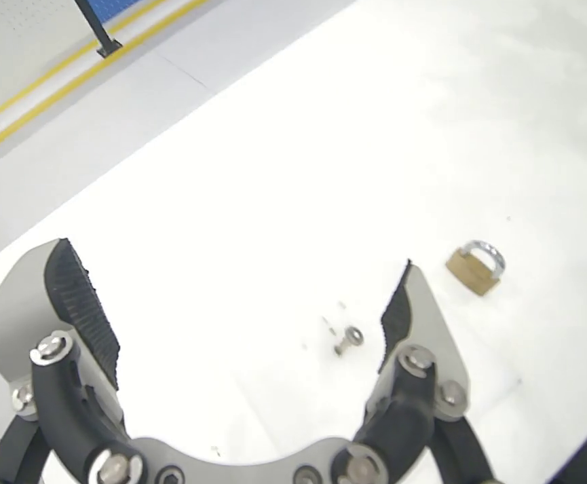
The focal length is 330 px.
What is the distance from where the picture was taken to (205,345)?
33.5 centimetres

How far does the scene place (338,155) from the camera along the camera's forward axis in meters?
0.432

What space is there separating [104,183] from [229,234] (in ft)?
0.758

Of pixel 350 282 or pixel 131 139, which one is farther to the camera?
pixel 131 139

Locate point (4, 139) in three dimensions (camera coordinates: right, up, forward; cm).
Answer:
(-151.5, 55.0, 150.0)

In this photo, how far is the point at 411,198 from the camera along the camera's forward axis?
1.285 feet

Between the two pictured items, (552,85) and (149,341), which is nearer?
(149,341)

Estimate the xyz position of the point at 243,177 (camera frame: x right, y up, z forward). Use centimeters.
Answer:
(-6.7, 8.6, 43.4)

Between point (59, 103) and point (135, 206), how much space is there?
1.679 m

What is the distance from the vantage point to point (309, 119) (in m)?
0.466

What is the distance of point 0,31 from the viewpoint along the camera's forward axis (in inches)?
53.16

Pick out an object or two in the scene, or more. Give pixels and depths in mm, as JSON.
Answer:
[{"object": "lock", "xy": [474, 268], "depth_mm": 311}, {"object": "key", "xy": [347, 341], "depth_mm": 321}]

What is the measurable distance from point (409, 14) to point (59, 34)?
6.197ft

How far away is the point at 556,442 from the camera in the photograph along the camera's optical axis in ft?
0.869

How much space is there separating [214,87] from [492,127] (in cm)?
134.8

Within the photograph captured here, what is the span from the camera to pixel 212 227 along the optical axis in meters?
0.403

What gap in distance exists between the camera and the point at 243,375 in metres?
0.316

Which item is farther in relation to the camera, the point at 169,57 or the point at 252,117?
the point at 169,57
